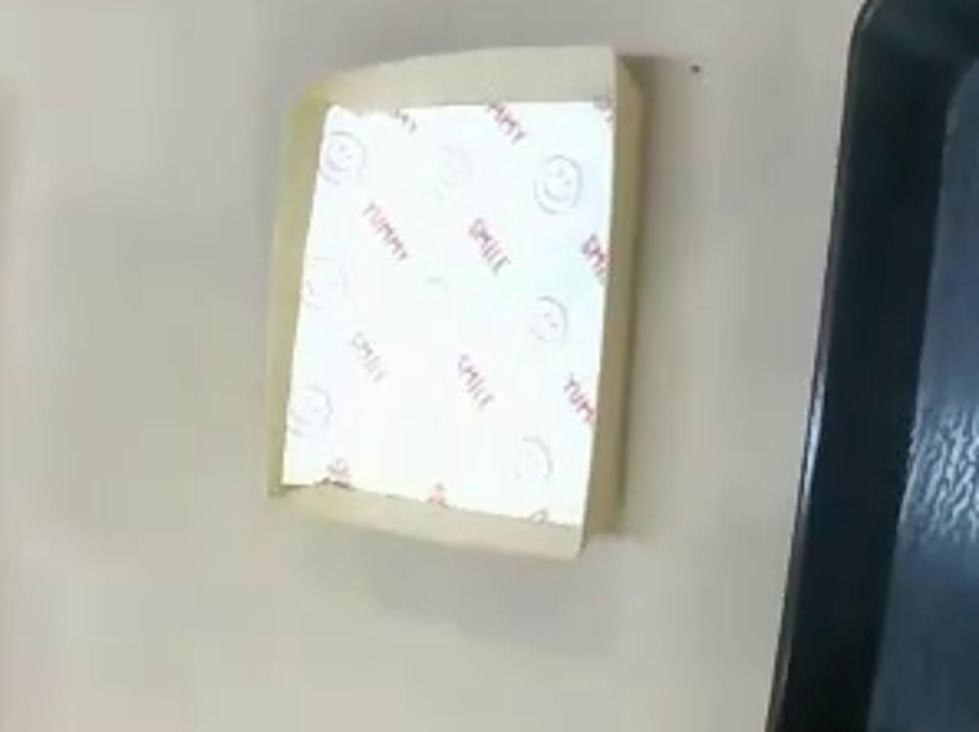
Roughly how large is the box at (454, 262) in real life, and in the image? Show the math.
True span: about 15.6 cm
Edge pixels: (437, 539), (467, 55)
Span in pixels = sqrt((467 - 437)^2 + (539 - 55)^2) = 485 px
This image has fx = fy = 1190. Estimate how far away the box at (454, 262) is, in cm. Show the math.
Distance = focal length * true span / span in pixels = 1190 * 15.6 / 485 = 38.3 cm
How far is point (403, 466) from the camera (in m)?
0.400
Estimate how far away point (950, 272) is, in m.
0.289
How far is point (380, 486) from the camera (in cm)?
40.5
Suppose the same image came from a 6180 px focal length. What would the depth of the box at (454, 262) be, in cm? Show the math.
Distance = focal length * true span / span in pixels = 6180 * 15.6 / 485 = 198.8 cm
